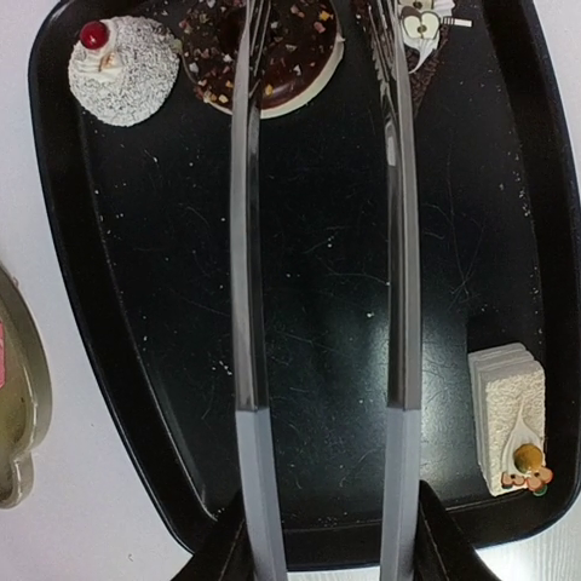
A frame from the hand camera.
In a mirrored, selfie-style preview of this shot, which way from the chocolate doughnut at (x=304, y=42) is the cherry at (x=95, y=35): right or left?
right
Suppose the cherry at (x=95, y=35) leans over sideways onto the chocolate doughnut at (x=304, y=42). Which side of the cherry at (x=95, y=35) should be propped, right or left, camera's view?
right
